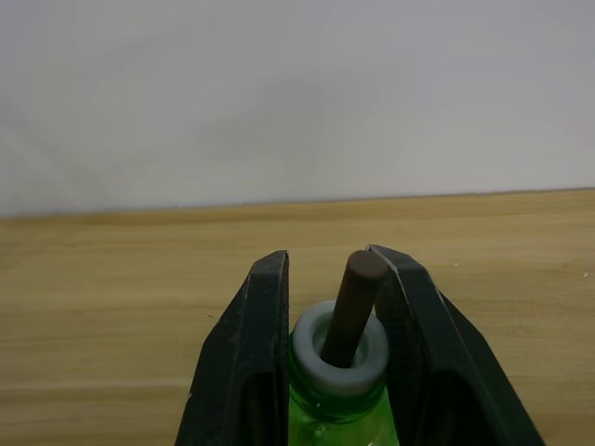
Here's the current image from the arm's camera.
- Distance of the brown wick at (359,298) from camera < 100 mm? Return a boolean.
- True
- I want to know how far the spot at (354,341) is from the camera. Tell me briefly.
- Maybe 75 mm.
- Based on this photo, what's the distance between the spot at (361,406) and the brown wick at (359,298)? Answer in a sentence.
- I'd say 28 mm.
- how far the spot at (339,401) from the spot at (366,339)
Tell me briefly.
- Close to 15 mm.
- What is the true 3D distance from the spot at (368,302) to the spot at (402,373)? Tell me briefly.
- 16 mm
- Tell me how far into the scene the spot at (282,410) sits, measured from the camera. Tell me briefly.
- Maybe 64 mm.
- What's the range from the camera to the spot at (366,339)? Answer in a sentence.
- It's about 79 mm away.
